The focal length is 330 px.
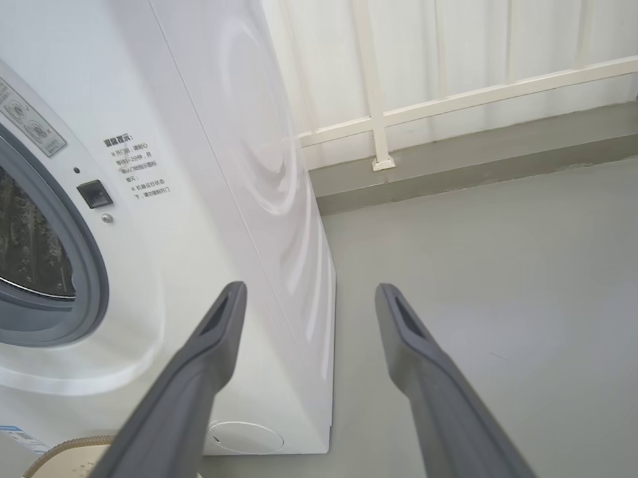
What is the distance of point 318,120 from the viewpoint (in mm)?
1018

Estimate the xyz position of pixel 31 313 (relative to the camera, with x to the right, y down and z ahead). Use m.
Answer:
(-0.365, 0.094, 0.388)

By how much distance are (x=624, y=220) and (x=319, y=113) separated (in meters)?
0.79

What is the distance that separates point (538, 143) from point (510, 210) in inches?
10.45

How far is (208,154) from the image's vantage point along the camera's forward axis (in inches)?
9.83

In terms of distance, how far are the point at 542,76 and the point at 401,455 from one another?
101.9cm

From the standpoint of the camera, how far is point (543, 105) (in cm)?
104.3

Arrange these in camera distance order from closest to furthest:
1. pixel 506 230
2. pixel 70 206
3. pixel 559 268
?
pixel 70 206
pixel 559 268
pixel 506 230

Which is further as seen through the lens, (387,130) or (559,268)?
(387,130)

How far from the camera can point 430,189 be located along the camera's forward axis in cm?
100.1

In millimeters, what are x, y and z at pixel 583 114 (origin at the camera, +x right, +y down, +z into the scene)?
(812, -384, 1025)

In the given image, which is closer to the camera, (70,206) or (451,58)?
(70,206)

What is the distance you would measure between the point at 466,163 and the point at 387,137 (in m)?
0.28

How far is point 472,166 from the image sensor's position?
3.133ft

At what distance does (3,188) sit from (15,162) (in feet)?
1.31

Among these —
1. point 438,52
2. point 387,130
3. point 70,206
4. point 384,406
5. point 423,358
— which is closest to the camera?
point 423,358

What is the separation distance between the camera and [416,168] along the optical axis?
1019 mm

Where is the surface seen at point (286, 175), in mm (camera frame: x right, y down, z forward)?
(-47, -92, 476)

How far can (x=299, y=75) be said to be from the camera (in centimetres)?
93.9

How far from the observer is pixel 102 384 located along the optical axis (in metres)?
0.40

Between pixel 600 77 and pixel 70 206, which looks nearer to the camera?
pixel 70 206

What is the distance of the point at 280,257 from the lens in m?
0.39

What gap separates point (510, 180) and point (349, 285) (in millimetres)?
581
